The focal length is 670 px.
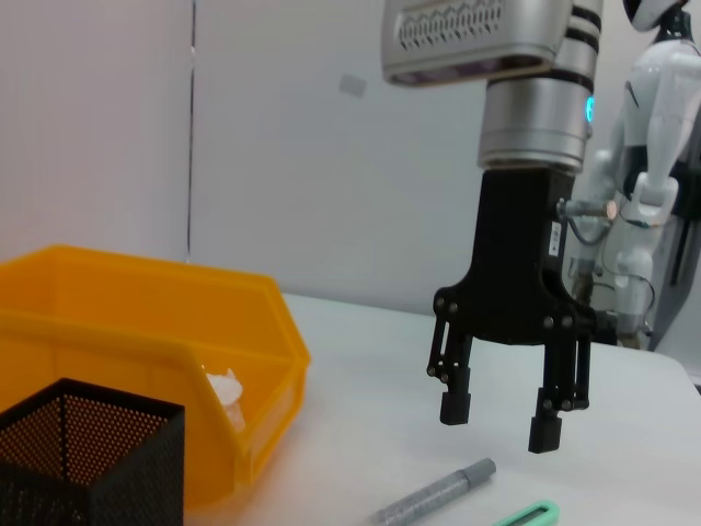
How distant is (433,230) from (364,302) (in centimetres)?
12.8

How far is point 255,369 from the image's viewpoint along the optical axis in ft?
1.646

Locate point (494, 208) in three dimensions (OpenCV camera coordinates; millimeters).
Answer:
(87, -33, 385)

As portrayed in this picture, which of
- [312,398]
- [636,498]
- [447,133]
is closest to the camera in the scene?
[636,498]

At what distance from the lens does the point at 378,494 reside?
1.481 ft

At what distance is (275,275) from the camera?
85.9 cm

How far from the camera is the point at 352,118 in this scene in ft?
2.592

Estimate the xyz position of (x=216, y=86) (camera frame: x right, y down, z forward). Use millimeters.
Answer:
(-154, -218, 814)

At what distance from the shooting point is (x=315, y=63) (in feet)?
2.570

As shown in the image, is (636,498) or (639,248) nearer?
(636,498)

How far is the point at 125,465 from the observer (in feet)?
0.912

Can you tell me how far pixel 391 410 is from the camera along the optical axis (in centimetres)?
56.7

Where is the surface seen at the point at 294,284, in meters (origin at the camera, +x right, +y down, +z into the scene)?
(-0.063, 0.024, 0.855)

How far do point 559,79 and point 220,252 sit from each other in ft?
1.896

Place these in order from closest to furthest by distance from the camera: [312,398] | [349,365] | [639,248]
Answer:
[312,398]
[349,365]
[639,248]

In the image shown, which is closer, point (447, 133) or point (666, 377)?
point (666, 377)

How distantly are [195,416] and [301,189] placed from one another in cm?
47.8

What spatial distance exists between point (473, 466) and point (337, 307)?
36.3 centimetres

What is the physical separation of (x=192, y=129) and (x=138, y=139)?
123 millimetres

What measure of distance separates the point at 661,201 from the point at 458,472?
4.897 ft

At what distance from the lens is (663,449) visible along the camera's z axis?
54.1cm

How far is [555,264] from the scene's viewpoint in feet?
1.254

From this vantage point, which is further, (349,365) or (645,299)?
(645,299)
